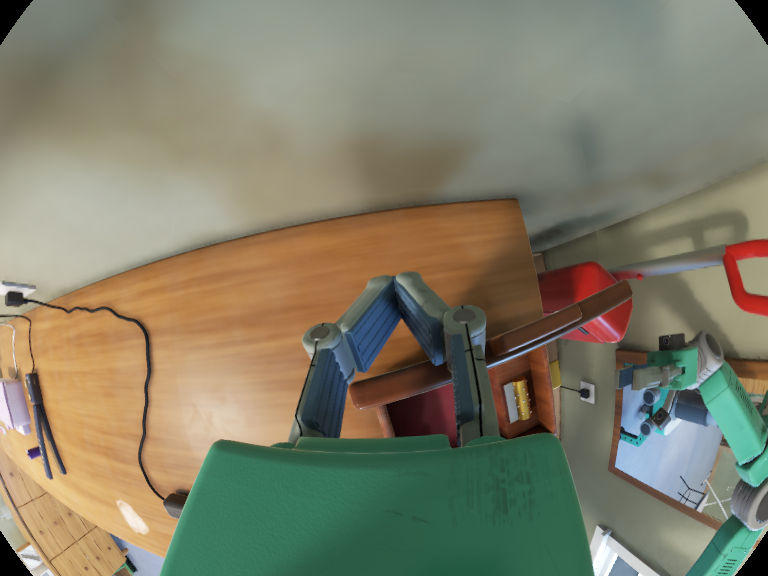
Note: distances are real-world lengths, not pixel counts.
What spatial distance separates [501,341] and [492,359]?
0.048 ft

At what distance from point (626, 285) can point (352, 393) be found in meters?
0.181

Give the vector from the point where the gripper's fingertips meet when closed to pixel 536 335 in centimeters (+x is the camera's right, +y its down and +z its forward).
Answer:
(6.2, 1.4, -1.8)

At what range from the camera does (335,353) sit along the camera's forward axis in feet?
0.314

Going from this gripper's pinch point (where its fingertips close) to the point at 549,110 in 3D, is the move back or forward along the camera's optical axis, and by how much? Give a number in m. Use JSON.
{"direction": "forward", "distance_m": 0.024}

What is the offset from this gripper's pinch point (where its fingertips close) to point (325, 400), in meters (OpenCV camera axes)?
(-0.024, 0.027, -0.050)

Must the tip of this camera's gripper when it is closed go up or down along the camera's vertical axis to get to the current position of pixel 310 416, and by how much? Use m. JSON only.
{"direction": "down", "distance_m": 0.028}

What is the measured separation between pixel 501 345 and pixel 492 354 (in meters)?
0.012

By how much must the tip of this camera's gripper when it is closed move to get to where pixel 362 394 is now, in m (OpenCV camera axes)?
(-0.016, 0.040, -0.011)

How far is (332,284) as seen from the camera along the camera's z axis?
1.051 feet

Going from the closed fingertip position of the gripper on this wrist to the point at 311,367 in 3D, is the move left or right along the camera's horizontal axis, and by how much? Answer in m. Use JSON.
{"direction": "left", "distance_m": 0.030}

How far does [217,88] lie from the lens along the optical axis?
3.78 inches

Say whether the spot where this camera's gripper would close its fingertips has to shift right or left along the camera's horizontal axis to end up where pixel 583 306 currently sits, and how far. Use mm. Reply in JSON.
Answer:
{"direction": "right", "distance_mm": 107}

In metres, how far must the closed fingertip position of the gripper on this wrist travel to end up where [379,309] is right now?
0.017

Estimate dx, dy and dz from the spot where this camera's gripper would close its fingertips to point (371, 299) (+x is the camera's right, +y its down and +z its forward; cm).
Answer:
(-1.2, -0.3, -1.5)

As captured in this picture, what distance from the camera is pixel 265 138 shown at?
152mm

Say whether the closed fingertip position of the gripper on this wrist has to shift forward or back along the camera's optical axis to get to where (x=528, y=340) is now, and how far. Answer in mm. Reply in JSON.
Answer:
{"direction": "back", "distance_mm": 18}

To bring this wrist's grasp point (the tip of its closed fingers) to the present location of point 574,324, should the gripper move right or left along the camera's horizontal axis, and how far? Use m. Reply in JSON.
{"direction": "right", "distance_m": 0.098}

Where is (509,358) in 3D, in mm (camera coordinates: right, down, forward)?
(61, 34, 121)

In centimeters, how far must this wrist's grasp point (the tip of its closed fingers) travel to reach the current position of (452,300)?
21.5
